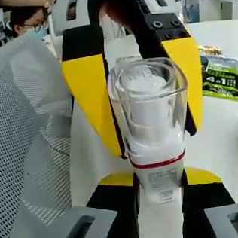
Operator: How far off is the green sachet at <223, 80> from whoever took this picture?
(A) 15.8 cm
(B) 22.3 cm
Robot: B
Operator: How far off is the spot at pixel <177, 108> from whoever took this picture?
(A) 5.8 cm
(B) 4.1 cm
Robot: A
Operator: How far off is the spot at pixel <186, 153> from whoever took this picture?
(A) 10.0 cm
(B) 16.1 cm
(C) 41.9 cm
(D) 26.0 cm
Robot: B
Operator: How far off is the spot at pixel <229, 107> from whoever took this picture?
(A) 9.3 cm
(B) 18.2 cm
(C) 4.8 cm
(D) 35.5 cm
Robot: B
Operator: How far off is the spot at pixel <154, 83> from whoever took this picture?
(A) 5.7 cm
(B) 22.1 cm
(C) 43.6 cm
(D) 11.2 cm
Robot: A
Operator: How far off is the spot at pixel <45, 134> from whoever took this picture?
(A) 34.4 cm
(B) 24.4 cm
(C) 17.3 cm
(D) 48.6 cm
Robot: B
